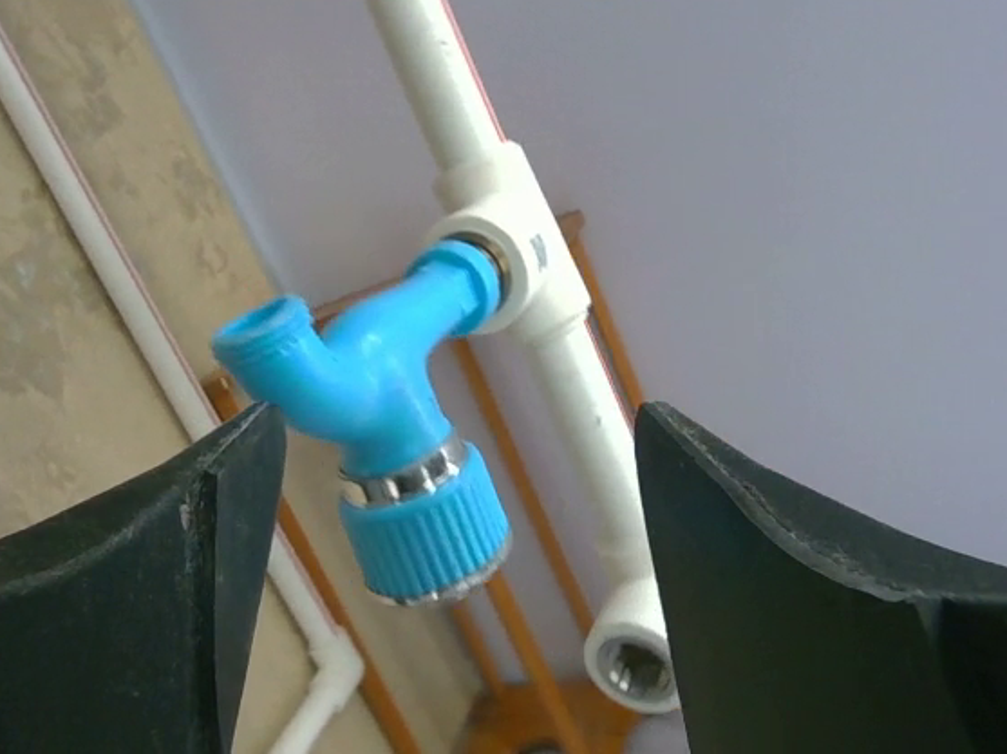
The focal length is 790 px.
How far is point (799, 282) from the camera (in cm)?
63.1
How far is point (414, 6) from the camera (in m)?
0.25
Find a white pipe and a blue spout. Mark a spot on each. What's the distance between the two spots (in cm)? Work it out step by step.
White pipe: at (338, 662), depth ~ 63.6 cm
Blue spout: at (344, 382), depth ~ 16.0 cm
Gap in the image plane ~ 27.0 cm
Depth gap = 63.6 - 16.0 = 47.6 cm
Distance = sqrt(gap in the image plane**2 + depth gap**2) = sqrt(27.0**2 + 47.6**2) = 54.7 cm
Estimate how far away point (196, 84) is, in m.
0.74
